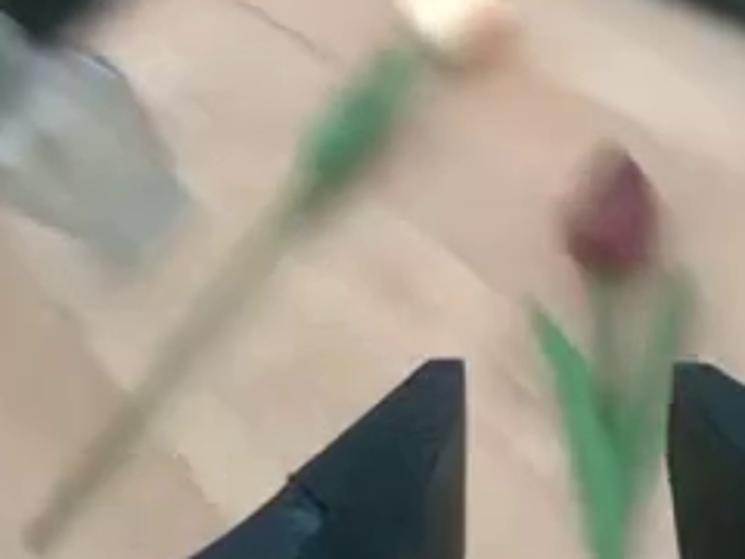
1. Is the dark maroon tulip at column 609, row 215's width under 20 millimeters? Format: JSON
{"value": false}
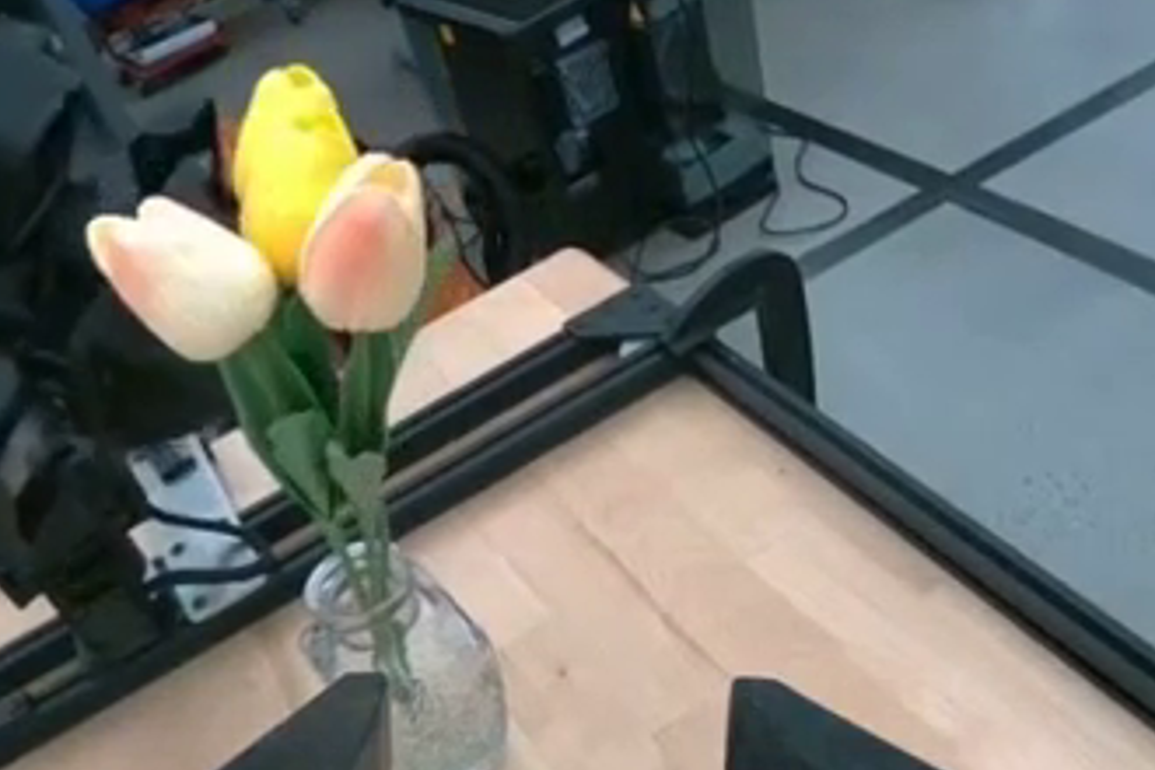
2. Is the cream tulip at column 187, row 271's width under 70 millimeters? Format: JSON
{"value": true}
